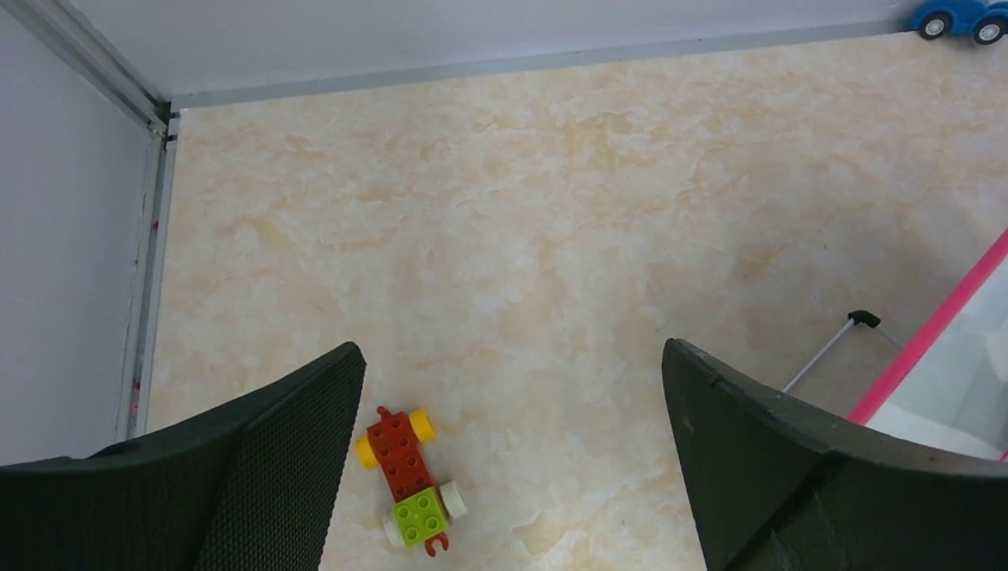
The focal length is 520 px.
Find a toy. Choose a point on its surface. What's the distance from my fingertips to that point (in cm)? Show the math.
Where the fingertips would meet: pixel (512, 352), depth ≈ 14.9 cm
Toy: pixel (428, 506), depth ≈ 37.2 cm
Ahead = object depth - fingertip depth = 37.2 - 14.9 = 22.3 cm
Right of the fingertips ≈ -6.1 cm
Down from the fingertips ≈ 14.1 cm
Total distance = √(ahead² + right² + down²) = √(22.3² + (-6.1)² + 14.1²) = 27.1 cm
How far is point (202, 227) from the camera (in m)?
0.503
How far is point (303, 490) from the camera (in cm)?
10.6
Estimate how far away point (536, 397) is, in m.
0.446
